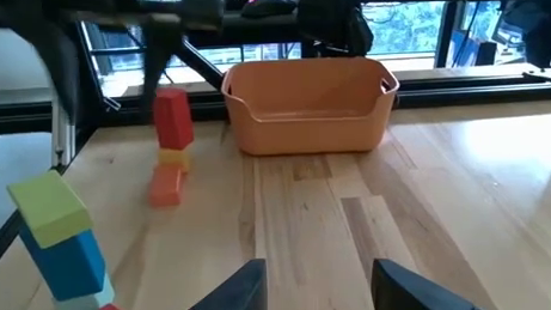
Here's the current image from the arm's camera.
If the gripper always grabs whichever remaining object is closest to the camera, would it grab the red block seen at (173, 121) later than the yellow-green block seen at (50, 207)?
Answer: Yes.
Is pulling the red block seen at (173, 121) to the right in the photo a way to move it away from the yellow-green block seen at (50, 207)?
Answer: Yes.
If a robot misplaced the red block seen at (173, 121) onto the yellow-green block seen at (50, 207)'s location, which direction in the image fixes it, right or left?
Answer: Right.
